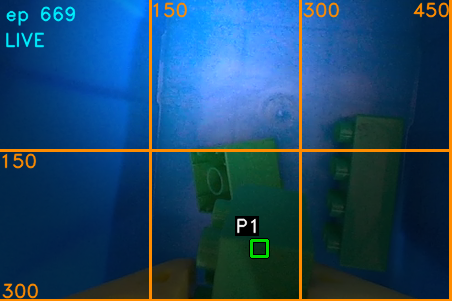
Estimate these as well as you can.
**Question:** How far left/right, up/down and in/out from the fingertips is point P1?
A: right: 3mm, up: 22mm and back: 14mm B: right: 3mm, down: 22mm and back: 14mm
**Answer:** A

